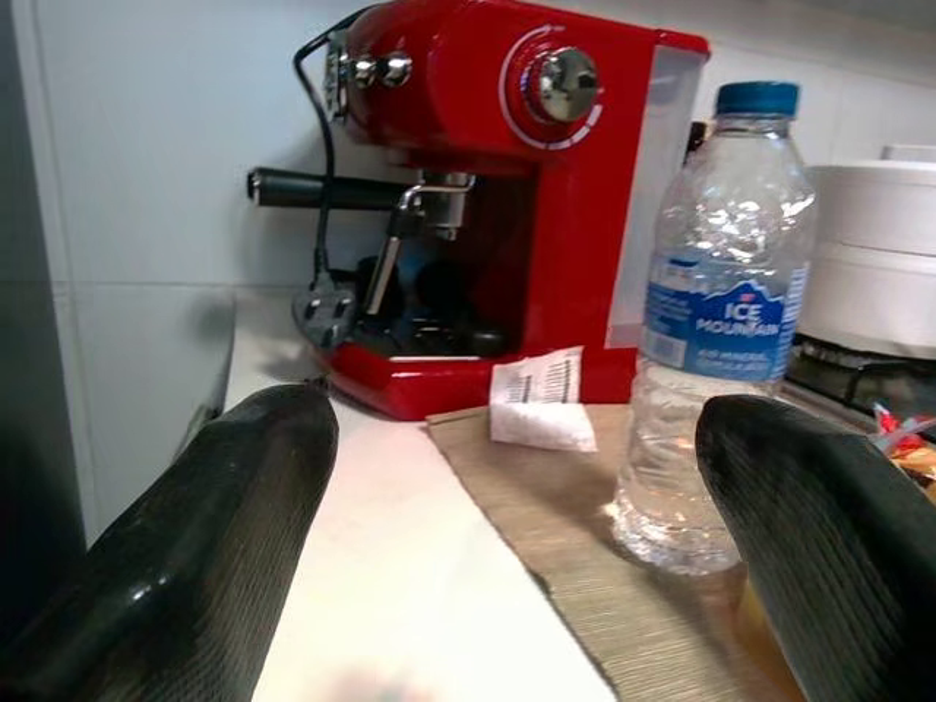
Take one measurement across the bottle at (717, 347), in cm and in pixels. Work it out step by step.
Physical size ≈ 21.0 cm
Endpoints: (684, 572), (756, 83)
Apparent size = √((756 - 684)² + (572 - 83)²) = 494 px
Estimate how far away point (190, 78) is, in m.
0.50
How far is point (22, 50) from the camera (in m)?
0.45
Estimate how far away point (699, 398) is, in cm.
24.6
